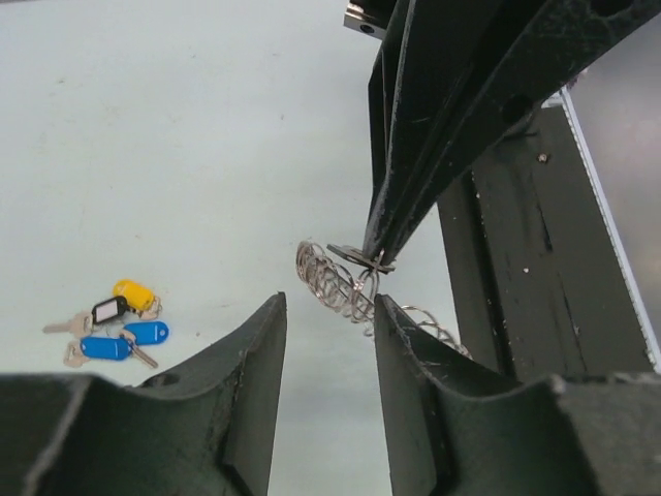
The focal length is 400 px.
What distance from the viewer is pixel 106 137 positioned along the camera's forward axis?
0.490 m

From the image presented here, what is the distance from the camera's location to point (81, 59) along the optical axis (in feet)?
1.789

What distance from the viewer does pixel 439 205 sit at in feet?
1.391

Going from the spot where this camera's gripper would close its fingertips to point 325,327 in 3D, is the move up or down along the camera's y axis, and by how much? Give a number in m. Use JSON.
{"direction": "down", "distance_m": 0.054}

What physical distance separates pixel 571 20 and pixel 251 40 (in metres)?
0.525

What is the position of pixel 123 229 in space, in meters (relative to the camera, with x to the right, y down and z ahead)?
(-0.231, -0.023, 0.439)

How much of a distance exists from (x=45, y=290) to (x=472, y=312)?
434mm

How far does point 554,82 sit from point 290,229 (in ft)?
1.104

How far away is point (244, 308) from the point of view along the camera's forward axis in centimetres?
39.5

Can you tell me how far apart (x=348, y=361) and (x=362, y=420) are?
0.168ft

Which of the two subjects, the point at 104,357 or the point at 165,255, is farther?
the point at 165,255

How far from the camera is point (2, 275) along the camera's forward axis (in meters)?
0.429

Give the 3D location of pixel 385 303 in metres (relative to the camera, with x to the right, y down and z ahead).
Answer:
(0.017, 0.017, 0.130)

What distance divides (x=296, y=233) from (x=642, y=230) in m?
0.343

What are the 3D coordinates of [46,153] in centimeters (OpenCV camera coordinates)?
(-35.1, -11.9, 48.8)

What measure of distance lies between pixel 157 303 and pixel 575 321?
0.398 metres

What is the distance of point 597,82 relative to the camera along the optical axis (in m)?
0.464

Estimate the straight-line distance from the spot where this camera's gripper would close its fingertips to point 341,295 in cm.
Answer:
4.3

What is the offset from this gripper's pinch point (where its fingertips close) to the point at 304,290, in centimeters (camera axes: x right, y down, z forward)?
(-2.8, 2.1, 24.8)

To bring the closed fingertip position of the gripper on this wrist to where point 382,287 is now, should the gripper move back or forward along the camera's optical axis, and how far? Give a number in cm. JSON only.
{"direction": "forward", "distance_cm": 24.3}

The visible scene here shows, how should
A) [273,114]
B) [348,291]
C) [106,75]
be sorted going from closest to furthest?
[348,291]
[273,114]
[106,75]

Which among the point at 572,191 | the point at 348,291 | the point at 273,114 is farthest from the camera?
the point at 273,114

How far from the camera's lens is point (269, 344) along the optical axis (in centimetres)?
10.4

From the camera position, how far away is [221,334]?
38.7 centimetres

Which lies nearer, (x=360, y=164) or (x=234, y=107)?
(x=360, y=164)

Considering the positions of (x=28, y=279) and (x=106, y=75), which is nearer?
(x=28, y=279)

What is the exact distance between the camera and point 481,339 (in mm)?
369
